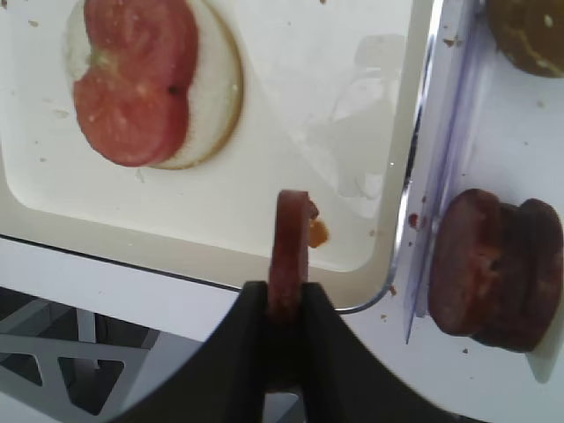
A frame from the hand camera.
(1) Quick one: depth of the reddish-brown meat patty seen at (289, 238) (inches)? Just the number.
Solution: 4.4
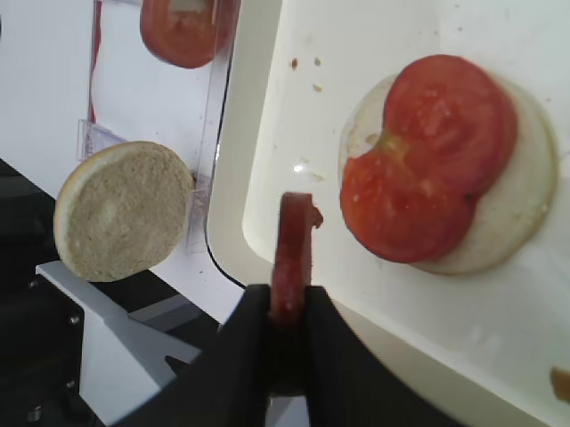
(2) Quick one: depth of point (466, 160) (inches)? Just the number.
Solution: 6.7
